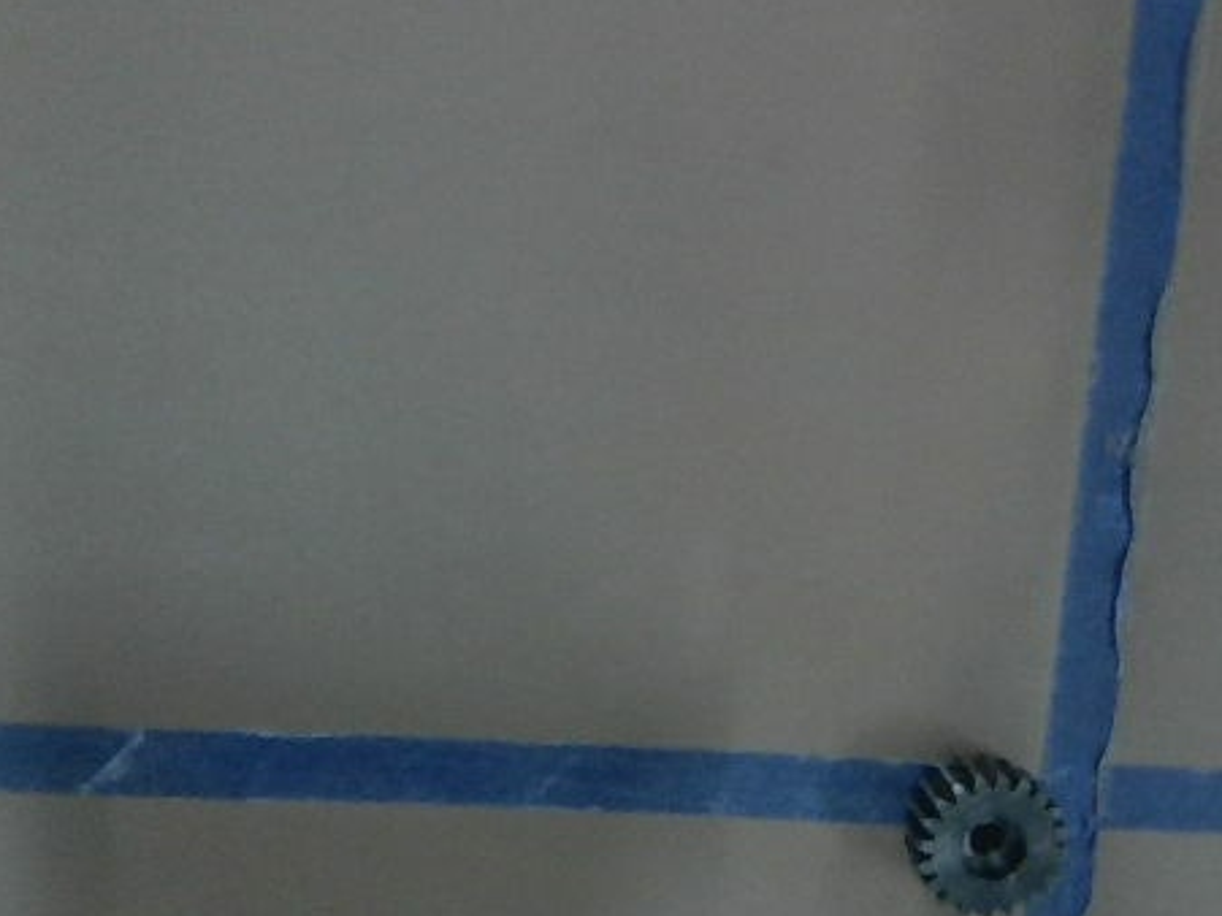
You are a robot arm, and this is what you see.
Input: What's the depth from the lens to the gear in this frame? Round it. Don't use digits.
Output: seven inches
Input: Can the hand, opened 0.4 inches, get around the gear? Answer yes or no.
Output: no
